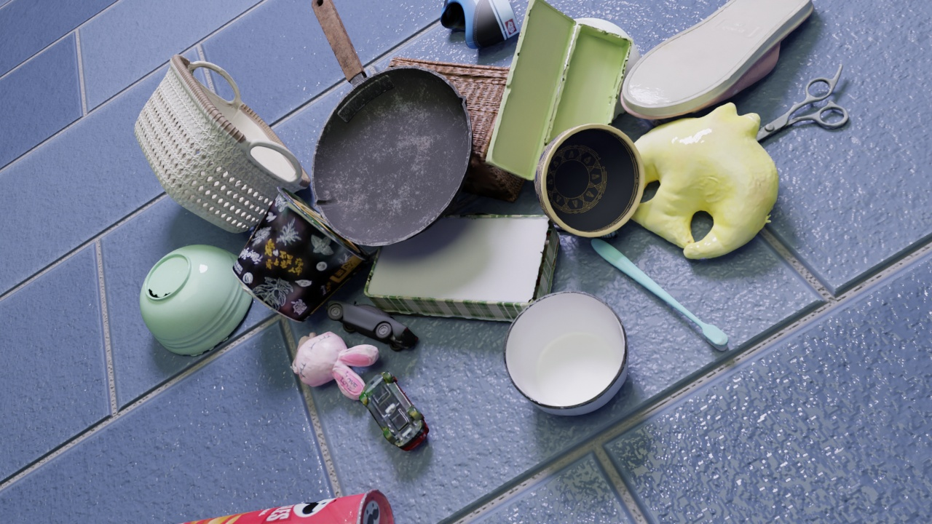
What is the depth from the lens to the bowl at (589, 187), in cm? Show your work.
Edges: (589, 124), (589, 237)
Real size across the line of sight ≈ 11.8 cm
Size in pixels = 237 - 124 = 113 px
Focal length ≈ 670 px
Distance = focal length * real size / size in pixels = 670 * 11.8 / 113 = 70.0 cm
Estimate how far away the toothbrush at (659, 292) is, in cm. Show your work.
Edges: (592, 238), (727, 345)
Real size across the line of sight ≈ 17.0 cm
Size in pixels = sqrt((727 - 592)^2 + (345 - 238)^2) = 172 px
Distance = focal length * real size / size in pixels = 670 * 17.0 / 172 = 66.2 cm
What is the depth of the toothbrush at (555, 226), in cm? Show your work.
Edges: (454, 213), (613, 238)
Real size across the line of sight ≈ 17.9 cm
Size in pixels = sqrt((613 - 454)^2 + (238 - 213)^2) = 161 px
Distance = focal length * real size / size in pixels = 670 * 17.9 / 161 = 74.5 cm
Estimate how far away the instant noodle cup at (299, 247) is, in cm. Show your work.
Edges: (254, 228), (331, 294)
Real size across the line of sight ≈ 11.8 cm
Size in pixels = sqrt((331 - 254)^2 + (294 - 228)^2) = 101 px
Distance = focal length * real size / size in pixels = 670 * 11.8 / 101 = 78.3 cm
